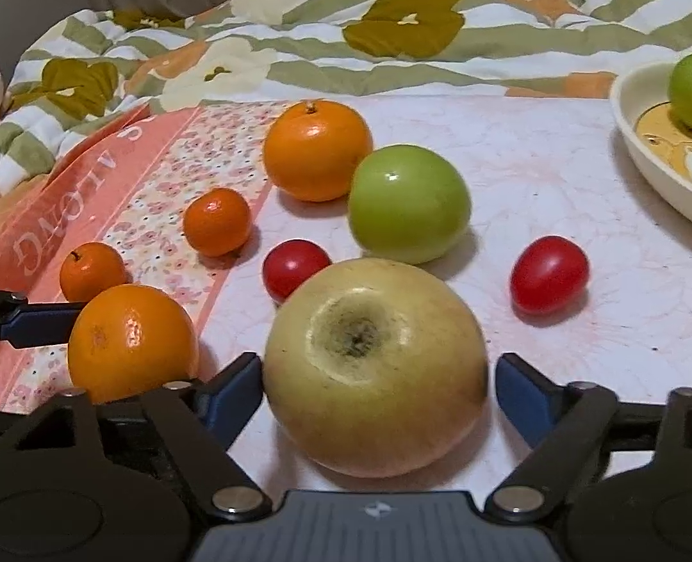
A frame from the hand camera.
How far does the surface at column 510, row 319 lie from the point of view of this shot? 0.193 metres.
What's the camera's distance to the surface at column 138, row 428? 0.084 metres.
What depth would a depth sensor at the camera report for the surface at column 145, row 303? 0.174 metres.
